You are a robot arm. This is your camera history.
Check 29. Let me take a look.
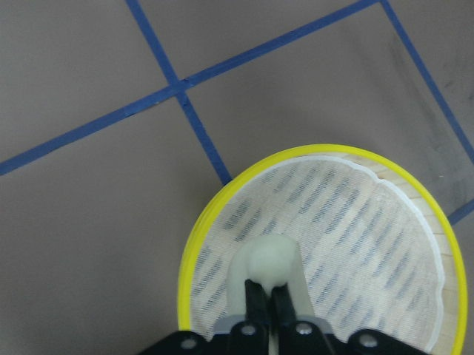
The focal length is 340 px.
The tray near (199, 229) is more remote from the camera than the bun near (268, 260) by 0.082 m.
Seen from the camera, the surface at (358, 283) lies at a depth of 0.297 m.
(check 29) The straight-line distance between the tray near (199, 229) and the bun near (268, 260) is 0.092 m.
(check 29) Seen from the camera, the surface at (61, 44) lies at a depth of 0.292 m.
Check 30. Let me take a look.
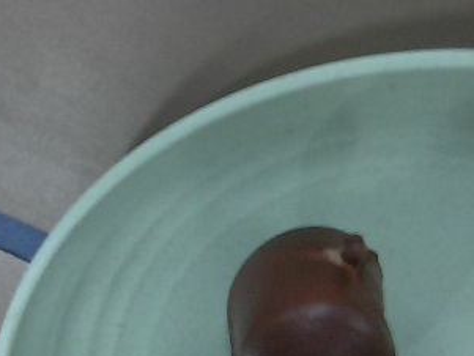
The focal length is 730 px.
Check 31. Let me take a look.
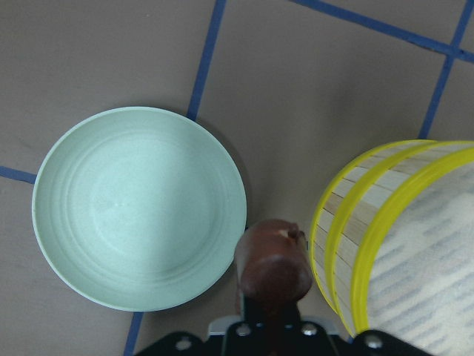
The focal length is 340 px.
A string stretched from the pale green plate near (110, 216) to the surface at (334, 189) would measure 0.227 m.
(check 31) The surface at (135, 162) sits 0.339 m from the camera.
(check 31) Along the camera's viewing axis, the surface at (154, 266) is 0.356 m out.
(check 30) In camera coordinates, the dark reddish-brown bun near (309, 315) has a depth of 0.136 m.
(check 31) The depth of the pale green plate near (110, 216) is 0.345 m.
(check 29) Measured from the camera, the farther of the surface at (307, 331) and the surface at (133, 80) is the surface at (133, 80).
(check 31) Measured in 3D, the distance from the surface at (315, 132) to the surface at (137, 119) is 0.178 m.
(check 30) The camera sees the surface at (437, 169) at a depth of 0.155 m.
